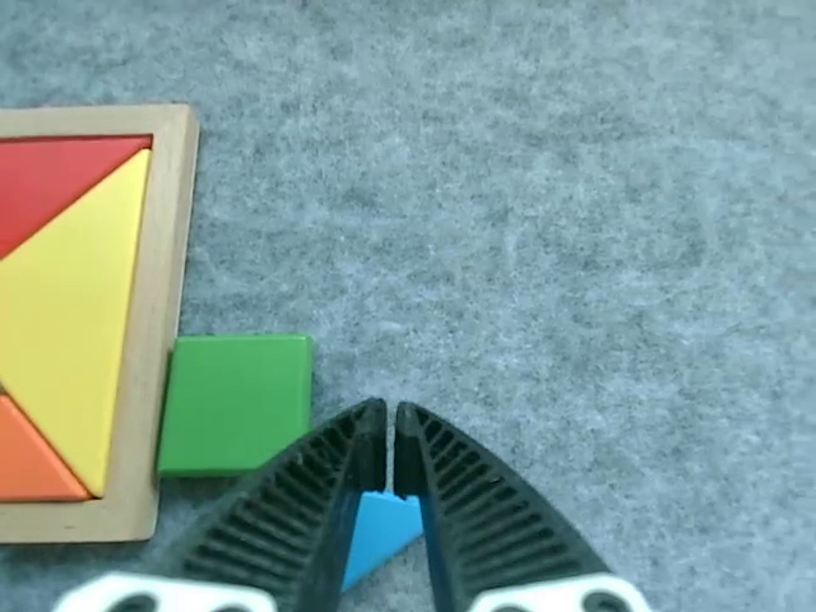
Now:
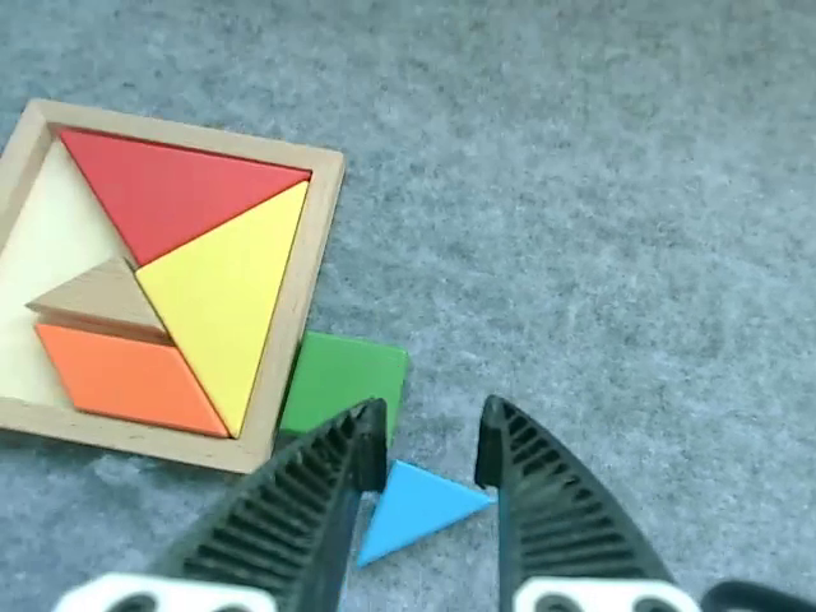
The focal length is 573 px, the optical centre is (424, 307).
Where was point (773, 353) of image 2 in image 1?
[769, 244]
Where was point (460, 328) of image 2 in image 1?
[375, 293]
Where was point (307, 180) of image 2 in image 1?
[148, 147]
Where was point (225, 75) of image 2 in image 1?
[34, 42]
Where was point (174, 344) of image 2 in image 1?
[4, 391]
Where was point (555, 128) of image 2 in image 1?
[452, 23]
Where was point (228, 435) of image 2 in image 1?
[89, 495]
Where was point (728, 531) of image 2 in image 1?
[758, 480]
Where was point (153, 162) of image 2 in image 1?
out of view
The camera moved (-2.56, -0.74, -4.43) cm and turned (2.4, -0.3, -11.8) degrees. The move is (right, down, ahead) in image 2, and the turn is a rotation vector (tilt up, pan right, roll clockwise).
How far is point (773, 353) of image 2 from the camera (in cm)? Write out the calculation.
Match in image 1: (769, 244)
Lens distortion: small
Without the rotation = (769, 244) rotated by (-2.4, 0.3, 11.8) degrees = (776, 340)
Disparity in y = 340 − 353 = -13 px
Pixels from centre = 340 − 307 = 33 px
Depth = (focal length × move down − pixels from centre × move ahead) / disparity = (573 × (-0.74) − 33 × (-4.43)) / (-13) = (-424.02 − (-146.19)) / (-13) = -277.83 / (-13) = 21.4 cm
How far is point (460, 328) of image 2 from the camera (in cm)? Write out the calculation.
Match in image 1: (375, 293)
Lens distortion: small
Without the rotation = (375, 293) rotated by (-2.4, 0.3, 11.8) degrees = (379, 307)
Disparity in x = 379 − 460 = -81 px
Pixels from centre = 379 − 424 = -45 px
Depth = (focal length × move right − pixels from centre × move ahead) / disparity = (573 × (-2.56) − (-45) × (-4.43)) / (-81) = (-1466.88 − 199.35) / (-81) = -1666.23 / (-81) = 20.6 cm
